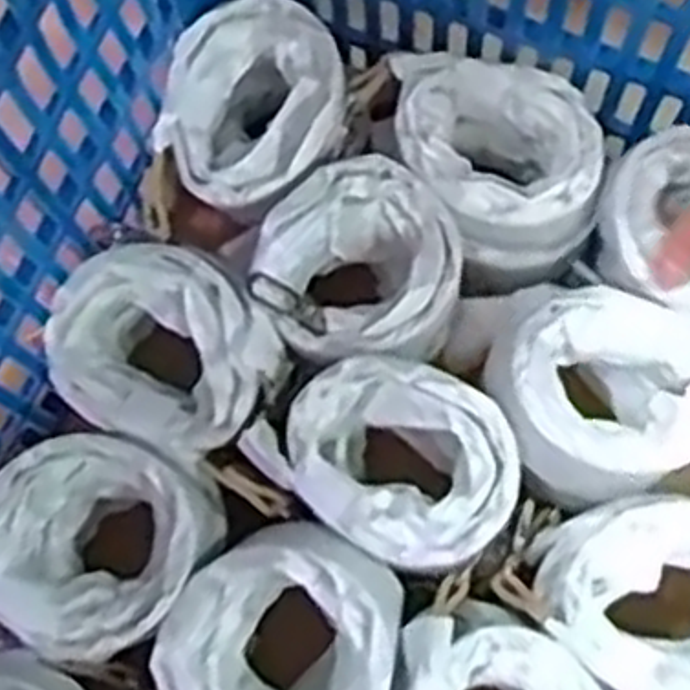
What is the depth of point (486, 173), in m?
0.589
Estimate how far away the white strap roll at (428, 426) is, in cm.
59.3
